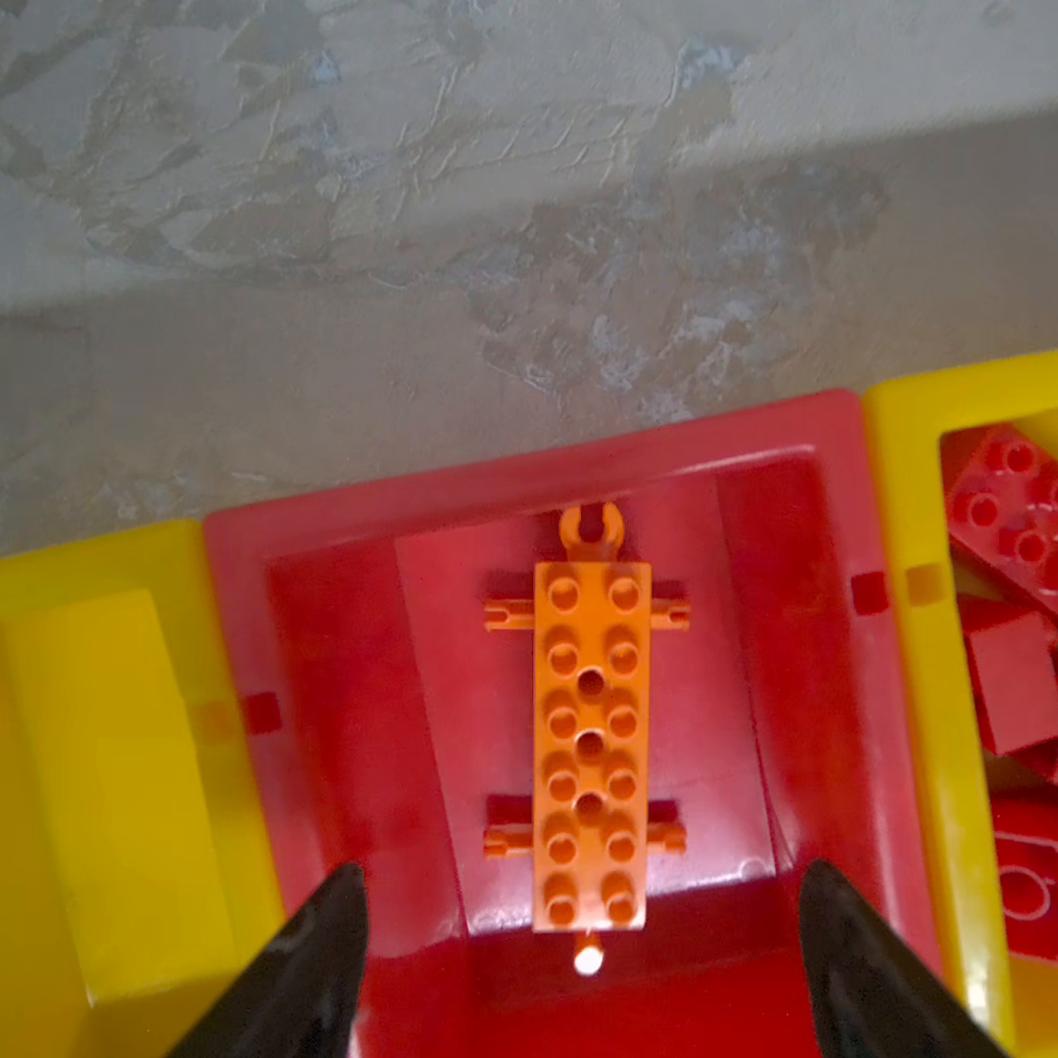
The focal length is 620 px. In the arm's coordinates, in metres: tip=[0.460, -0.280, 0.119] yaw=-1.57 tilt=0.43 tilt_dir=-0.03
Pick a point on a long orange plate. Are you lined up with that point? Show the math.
Long orange plate: at (590, 729)
Spot straight below the gripper: (572, 728)
Offset right in the picture ≈ 0.005 m
Offset up in the picture ≈ -0.001 m
Picture right, in the arm's axes = (cos(yaw), sin(yaw)) = (cos(-1.57), sin(-1.57)) = (0.001, -1.000)
Picture up, in the arm's axes = (-sin(yaw), cos(yaw)) = (1.000, 0.001)
Move = offset right * picture right + offset up * picture up = 0.005 * (0.001, -1.000) + (-0.001) * (1.000, 0.001) = (-0.001, -0.005) m
New position = tip + move = (0.460, -0.280) + (-0.001, -0.005) = (0.459, -0.285) m
Distance to move = sqrt((-0.001)^2 + (-0.005)^2) = 0.005 m
Lined up (within 0.02 m)? 0.005 < 0.02, so yes
